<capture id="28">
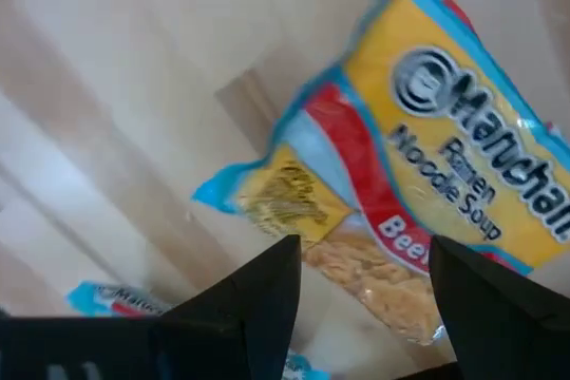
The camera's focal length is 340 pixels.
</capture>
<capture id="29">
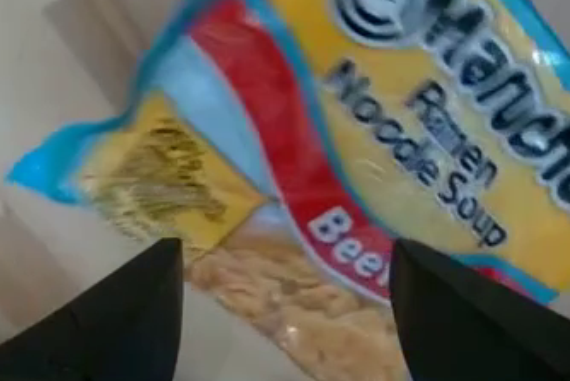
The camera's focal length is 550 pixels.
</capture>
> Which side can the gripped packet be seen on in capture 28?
Right
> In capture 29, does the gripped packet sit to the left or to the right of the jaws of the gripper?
Right
